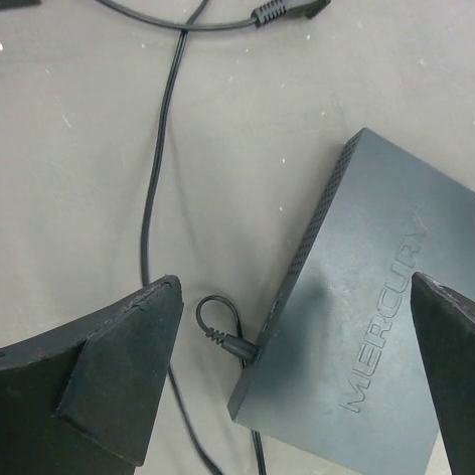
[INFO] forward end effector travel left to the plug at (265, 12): 15 cm
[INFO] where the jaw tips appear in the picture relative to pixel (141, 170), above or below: below
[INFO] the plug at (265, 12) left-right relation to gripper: left
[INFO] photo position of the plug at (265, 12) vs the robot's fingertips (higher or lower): higher
